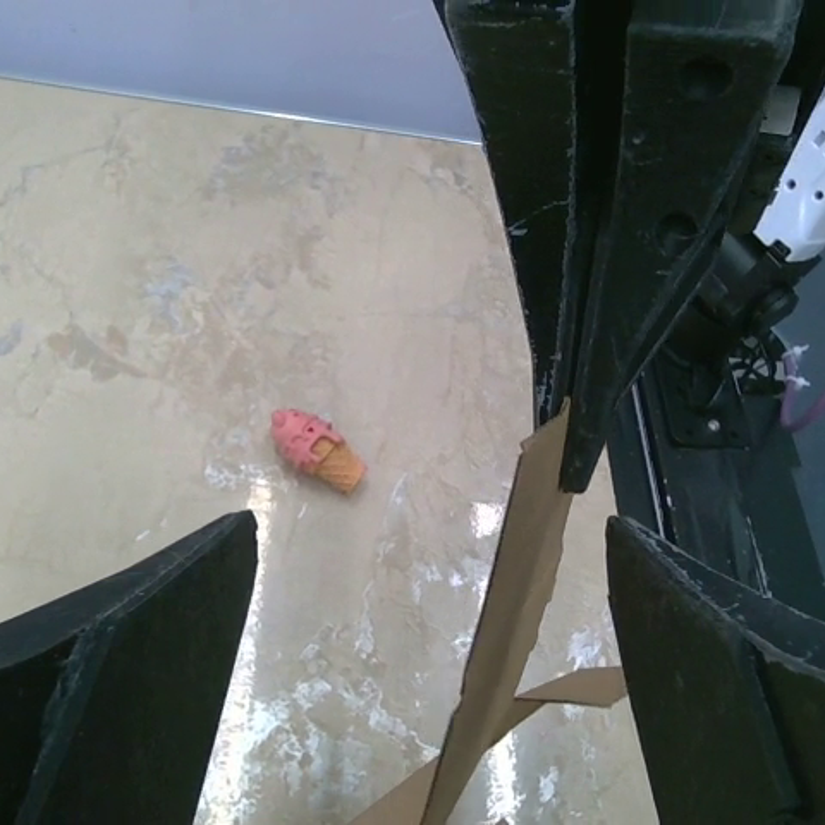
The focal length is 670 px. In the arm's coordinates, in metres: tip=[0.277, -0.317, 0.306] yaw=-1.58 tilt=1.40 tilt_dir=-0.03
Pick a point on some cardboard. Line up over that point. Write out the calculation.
Cardboard: pixel (506, 636)
Where the gripper would land: (369, 717)
Gap right in the picture ≈ 0.024 m
Gap up in the picture ≈ -0.015 m (measured parallel to the ground, though from here the point appears above the landing spot)
Picture right, in the arm's axes = (cos(yaw), sin(yaw)) = (cos(-1.58), sin(-1.58)) = (-0.009, -1.000)
Picture up, in the arm's axes = (-sin(yaw), cos(yaw)) = (1.000, -0.009)
Move = gap right × picture right + gap up × picture up = 0.024 × (-0.009, -1.000) + (-0.015) × (1.000, -0.009) = (-0.015, -0.024) m
Target = tip + move = (0.277, -0.317) + (-0.015, -0.024) = (0.262, -0.341) m
Distance to move = √((-0.015)² + (-0.024)²) = 0.028 m
Lined up before the move (within 0.02 m)? 0.028 ≥ 0.02, so no
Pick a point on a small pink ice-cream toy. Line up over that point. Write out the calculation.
Small pink ice-cream toy: pixel (306, 439)
Where the gripper would land: (369, 717)
Gap right in the picture ≈ -0.053 m
Gap up in the picture ≈ 0.161 m
Picture right, in the arm's axes = (cos(yaw), sin(yaw)) = (cos(-1.58), sin(-1.58)) = (-0.009, -1.000)
Picture up, in the arm's axes = (-sin(yaw), cos(yaw)) = (1.000, -0.009)
Move = gap right × picture right + gap up × picture up = -0.053 × (-0.009, -1.000) + 0.161 × (1.000, -0.009) = (0.161, 0.052) m
Target = tip + move = (0.277, -0.317) + (0.161, 0.052) = (0.438, -0.265) m
Distance to move = √(0.161² + 0.052²) = 0.169 m
Lined up before the move (within 0.02 m)? 0.169 ≥ 0.02, so no
